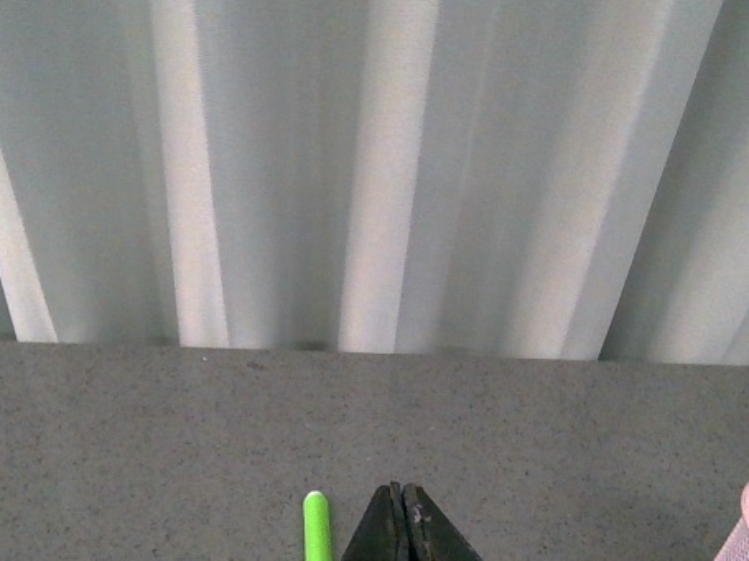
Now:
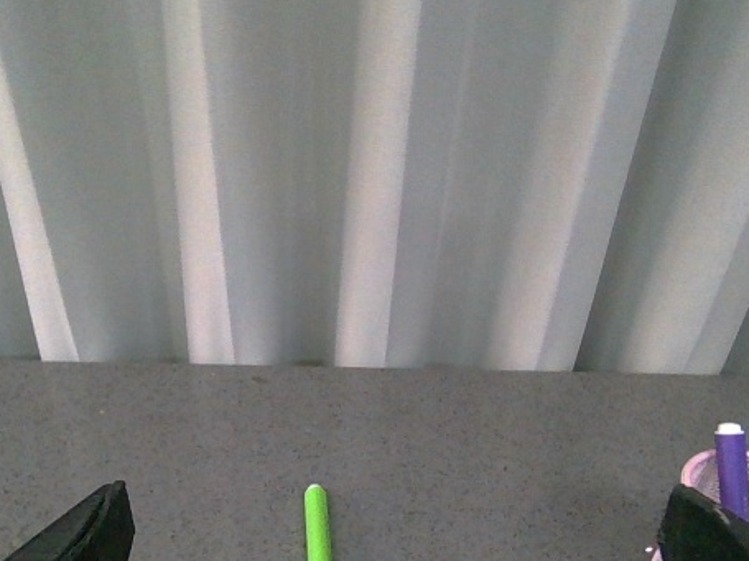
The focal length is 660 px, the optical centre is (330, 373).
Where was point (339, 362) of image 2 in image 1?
[344, 347]
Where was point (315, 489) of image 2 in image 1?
[315, 497]
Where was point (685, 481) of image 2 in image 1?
[747, 507]
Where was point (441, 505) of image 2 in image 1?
[456, 516]
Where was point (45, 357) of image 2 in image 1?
[20, 337]
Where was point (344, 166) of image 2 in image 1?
[353, 130]
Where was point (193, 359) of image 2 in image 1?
[183, 341]
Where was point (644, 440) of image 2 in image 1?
[679, 441]
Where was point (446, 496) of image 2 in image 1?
[462, 504]
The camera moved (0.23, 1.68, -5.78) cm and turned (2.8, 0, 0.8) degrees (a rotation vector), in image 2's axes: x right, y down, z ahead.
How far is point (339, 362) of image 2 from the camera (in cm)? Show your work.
Match in image 1: (344, 347)
Lens distortion: small
Without the rotation = (344, 347) rotated by (-2.8, 0, -0.8) degrees = (344, 379)
Disparity in y = 379 - 362 = 17 px
Pixels from centre = 379 - 373 = 6 px
Depth = (focal length * move down - pixels from centre * move ahead) / disparity = (660 * 1.68 - 6 * (-5.78)) / 17 = (1108.8 - (-34.68)) / 17 = 1143.48 / 17 = 67.3 cm
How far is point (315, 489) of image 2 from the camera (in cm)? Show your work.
Match in image 1: (315, 497)
Lens distortion: small
Without the rotation = (315, 497) rotated by (-2.8, 0, -0.8) degrees = (317, 531)
Disparity in y = 531 - 489 = 42 px
Pixels from centre = 531 - 373 = 158 px
Depth = (focal length * move down - pixels from centre * move ahead) / disparity = (660 * 1.68 - 158 * (-5.78)) / 42 = (1108.8 - (-913.24)) / 42 = 2022.04 / 42 = 48.1 cm
